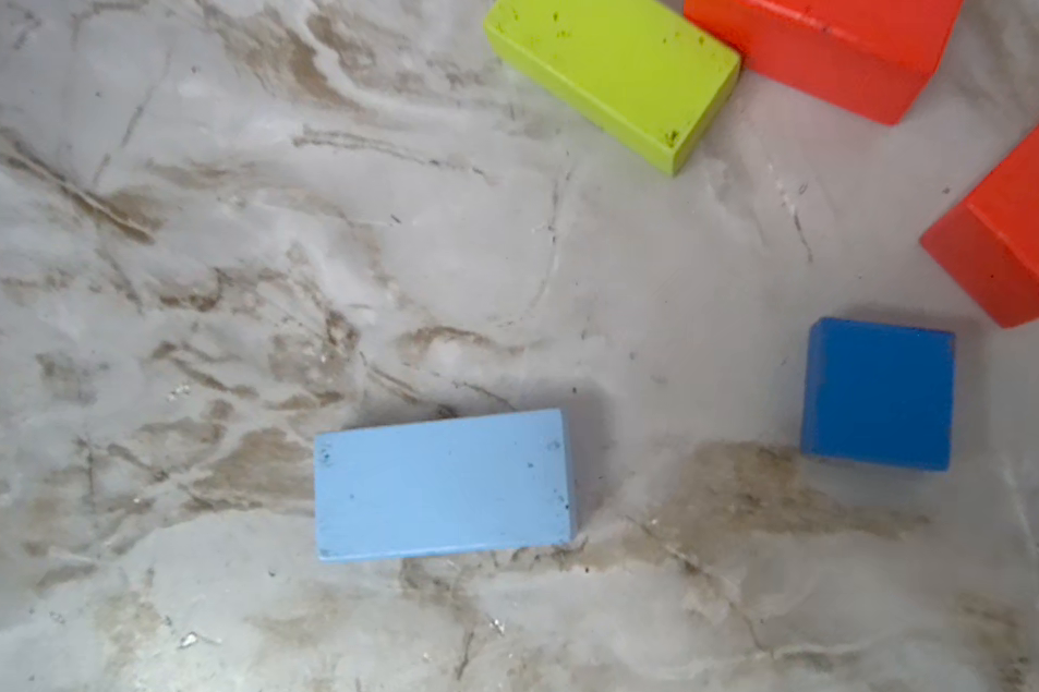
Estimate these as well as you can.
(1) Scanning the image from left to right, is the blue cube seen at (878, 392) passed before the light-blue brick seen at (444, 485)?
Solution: No
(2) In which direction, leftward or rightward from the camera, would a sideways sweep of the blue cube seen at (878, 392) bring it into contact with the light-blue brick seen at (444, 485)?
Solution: Leftward
